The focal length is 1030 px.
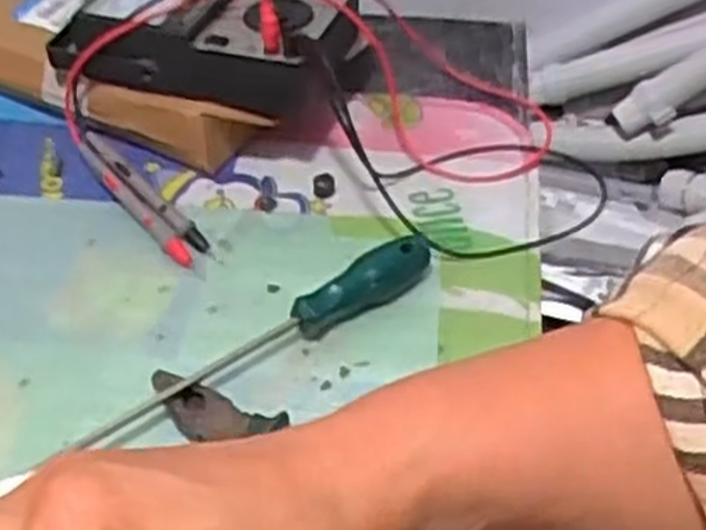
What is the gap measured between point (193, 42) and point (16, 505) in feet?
1.421

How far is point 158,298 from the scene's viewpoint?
61.2 centimetres

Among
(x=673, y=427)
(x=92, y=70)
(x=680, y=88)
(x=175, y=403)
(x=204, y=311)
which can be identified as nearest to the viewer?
(x=673, y=427)

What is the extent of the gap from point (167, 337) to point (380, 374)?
0.413 feet

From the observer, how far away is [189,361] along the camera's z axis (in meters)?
0.581

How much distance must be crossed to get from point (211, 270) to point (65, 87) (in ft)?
0.583

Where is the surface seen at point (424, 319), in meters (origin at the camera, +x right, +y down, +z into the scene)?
(0.042, 0.032, 0.614)

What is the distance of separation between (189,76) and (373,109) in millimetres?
153

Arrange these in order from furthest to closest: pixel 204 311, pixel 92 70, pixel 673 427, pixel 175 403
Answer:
1. pixel 92 70
2. pixel 204 311
3. pixel 175 403
4. pixel 673 427

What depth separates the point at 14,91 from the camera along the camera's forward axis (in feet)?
2.398

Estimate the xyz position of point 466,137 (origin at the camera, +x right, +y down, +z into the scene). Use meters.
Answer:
(0.078, -0.088, 0.722)

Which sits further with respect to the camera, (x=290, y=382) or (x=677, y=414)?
(x=290, y=382)

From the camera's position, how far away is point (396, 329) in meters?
0.607

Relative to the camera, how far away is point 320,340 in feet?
1.955

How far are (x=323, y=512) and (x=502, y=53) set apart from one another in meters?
0.648

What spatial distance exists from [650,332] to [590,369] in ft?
0.071

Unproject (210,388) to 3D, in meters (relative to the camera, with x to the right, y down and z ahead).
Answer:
(-0.078, 0.067, 0.555)

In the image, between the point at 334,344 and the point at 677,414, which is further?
the point at 334,344

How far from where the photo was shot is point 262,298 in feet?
2.014

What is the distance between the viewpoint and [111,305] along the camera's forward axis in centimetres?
60.7

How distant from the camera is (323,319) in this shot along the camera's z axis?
58.8 cm

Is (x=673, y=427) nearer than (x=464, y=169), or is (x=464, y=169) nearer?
(x=673, y=427)

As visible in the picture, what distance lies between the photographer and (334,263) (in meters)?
0.641
